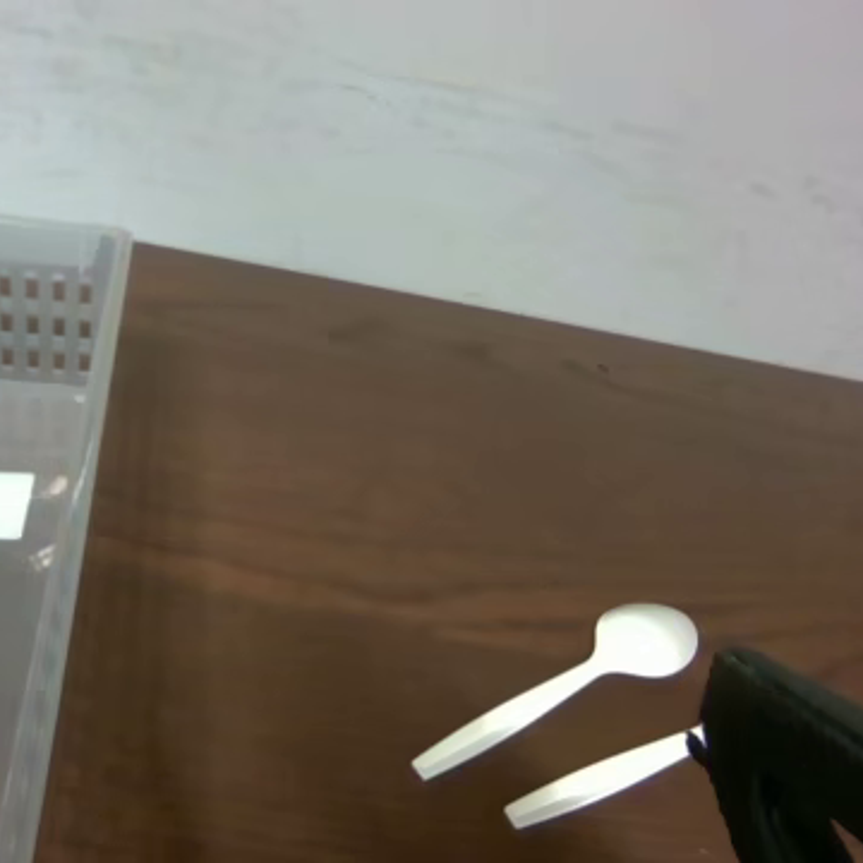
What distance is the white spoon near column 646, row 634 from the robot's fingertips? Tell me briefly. Around 0.286 m to the white spoon near column 646, row 634.
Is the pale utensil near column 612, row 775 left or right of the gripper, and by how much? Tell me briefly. Something like 0.104 m right.
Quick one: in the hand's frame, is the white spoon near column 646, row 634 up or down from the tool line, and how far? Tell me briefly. You'd move 0.151 m down.
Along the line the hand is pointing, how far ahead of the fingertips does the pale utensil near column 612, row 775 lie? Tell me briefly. 0.131 m forward.
